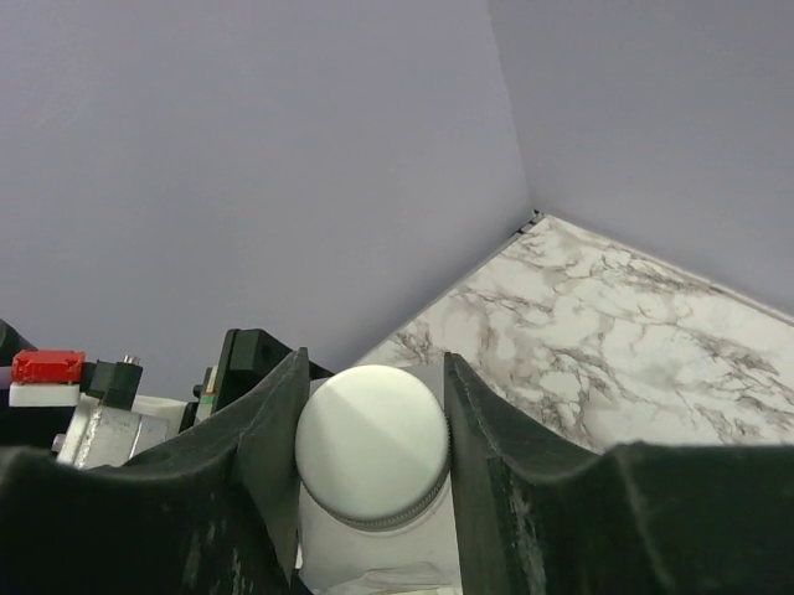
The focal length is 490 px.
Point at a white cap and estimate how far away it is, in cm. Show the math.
Position in the image: (374, 436)
Opposite edges: (372, 366), (372, 528)
Span in pixels = 528 - 366 = 162 px
Real span: about 3.9 cm
Distance from the camera = focal length * real span / span in pixels = 490 * 3.9 / 162 = 11.8 cm
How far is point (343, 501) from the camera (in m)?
0.112
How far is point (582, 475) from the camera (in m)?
0.041
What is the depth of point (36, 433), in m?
0.193
